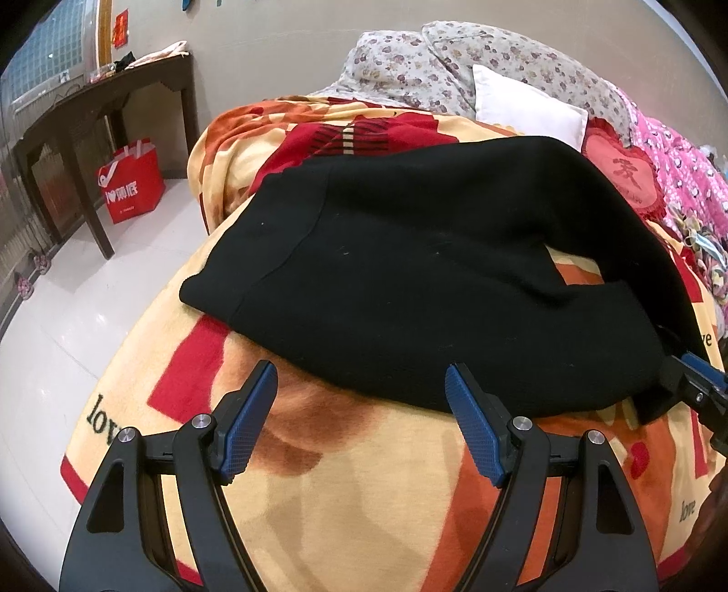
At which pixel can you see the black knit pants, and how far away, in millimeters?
(432, 283), 193 millimeters

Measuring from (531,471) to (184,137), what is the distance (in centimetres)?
187.7

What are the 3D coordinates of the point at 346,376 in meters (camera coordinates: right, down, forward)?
(-0.007, 0.042, 0.148)

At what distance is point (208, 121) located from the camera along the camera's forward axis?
1.183 meters

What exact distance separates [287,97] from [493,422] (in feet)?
2.395

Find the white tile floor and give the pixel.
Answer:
[55,328]

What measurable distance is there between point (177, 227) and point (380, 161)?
121.4 centimetres

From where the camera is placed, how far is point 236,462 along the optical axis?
0.066 meters

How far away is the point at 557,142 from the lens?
199 mm

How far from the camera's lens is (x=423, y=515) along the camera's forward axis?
4.24 inches

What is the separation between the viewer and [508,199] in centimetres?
22.0

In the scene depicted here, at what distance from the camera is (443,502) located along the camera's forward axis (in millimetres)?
112

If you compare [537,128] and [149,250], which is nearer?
[537,128]

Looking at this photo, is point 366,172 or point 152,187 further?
point 152,187

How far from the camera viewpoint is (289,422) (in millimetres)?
136

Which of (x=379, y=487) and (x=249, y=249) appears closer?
(x=379, y=487)

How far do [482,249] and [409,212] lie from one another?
0.230 feet

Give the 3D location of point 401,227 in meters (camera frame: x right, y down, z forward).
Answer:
(0.034, -0.060, 0.229)

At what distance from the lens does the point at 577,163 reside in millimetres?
191
